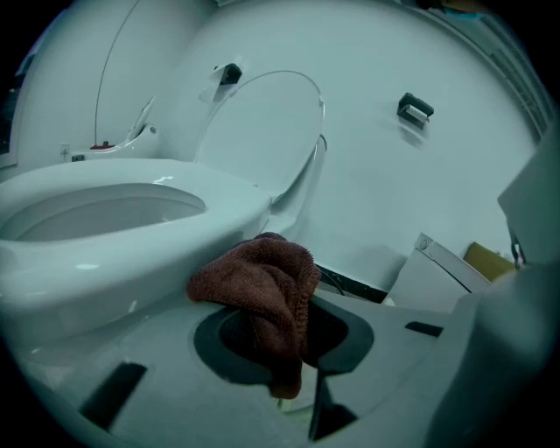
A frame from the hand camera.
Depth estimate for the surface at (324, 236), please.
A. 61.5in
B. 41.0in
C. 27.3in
C
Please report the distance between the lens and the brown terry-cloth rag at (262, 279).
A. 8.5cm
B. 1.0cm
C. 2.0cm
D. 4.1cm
A
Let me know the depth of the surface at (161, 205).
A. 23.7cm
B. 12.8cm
A
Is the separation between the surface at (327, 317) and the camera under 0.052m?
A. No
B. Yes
A
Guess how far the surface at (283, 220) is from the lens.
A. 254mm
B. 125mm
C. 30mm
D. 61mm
A
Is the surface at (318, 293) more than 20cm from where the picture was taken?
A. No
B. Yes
A
